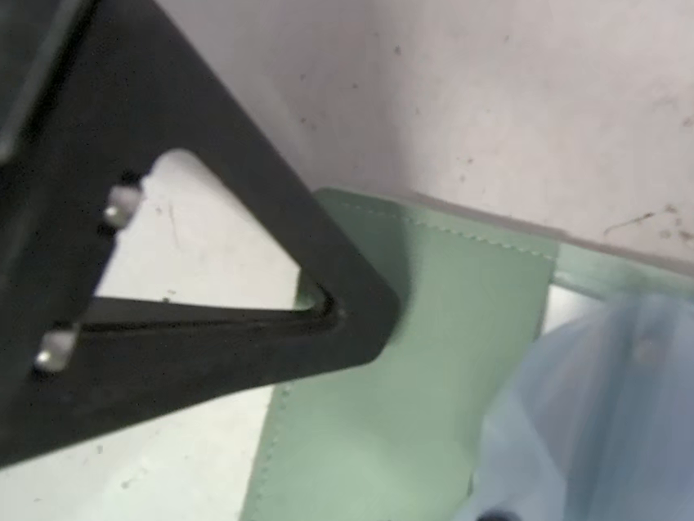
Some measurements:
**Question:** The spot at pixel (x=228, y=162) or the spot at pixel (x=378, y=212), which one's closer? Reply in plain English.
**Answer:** Between the spot at pixel (x=378, y=212) and the spot at pixel (x=228, y=162), the one more in the foreground is the spot at pixel (x=228, y=162).

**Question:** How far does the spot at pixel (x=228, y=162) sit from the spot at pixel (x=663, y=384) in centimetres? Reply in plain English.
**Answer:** The spot at pixel (x=663, y=384) and the spot at pixel (x=228, y=162) sit about 9.0 cm from each other.

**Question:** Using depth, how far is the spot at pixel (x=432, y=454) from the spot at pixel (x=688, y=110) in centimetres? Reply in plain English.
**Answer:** Taking depth into account, the spot at pixel (x=432, y=454) and the spot at pixel (x=688, y=110) are 8.9 cm apart.

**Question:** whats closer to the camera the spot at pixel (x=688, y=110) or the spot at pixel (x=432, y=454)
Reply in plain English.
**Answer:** Between the spot at pixel (x=432, y=454) and the spot at pixel (x=688, y=110), the nearer to the camera turns out to be the spot at pixel (x=688, y=110).

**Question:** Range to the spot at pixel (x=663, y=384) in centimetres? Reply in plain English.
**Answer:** The spot at pixel (x=663, y=384) has a depth from the camera of 10.2 cm.

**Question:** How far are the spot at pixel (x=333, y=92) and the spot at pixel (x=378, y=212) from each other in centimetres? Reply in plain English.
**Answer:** The direct distance between the spot at pixel (x=333, y=92) and the spot at pixel (x=378, y=212) works out to 2.9 cm.

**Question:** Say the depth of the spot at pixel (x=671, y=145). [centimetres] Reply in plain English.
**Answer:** Judging by eye, the spot at pixel (x=671, y=145) is 9.8 cm from the camera.

